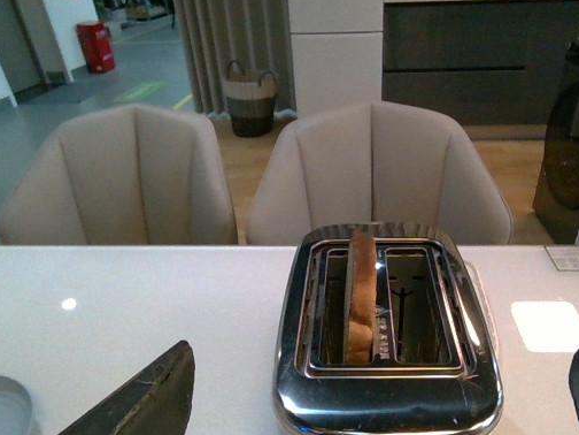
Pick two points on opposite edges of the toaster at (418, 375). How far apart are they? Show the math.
Real size ≈ 14.5 cm
Opposite edges: (273, 375), (499, 375)
Apparent size = 499 - 273 = 226 px
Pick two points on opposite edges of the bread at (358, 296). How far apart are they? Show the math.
Real size ≈ 2.1 cm
Opposite edges: (346, 296), (375, 298)
Apparent size = √((375 - 346)² + (298 - 296)²) = 29 px
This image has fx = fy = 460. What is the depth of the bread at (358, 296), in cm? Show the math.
Depth = focal length · real size / apparent size = 460 · 2.1 / 29 = 33.3 cm
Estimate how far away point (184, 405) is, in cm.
9.4
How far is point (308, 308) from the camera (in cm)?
35.6
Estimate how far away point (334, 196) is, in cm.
90.4
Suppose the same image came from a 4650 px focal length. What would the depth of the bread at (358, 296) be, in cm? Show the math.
Depth = focal length · real size / apparent size = 4650 · 2.1 / 29 = 336.7 cm
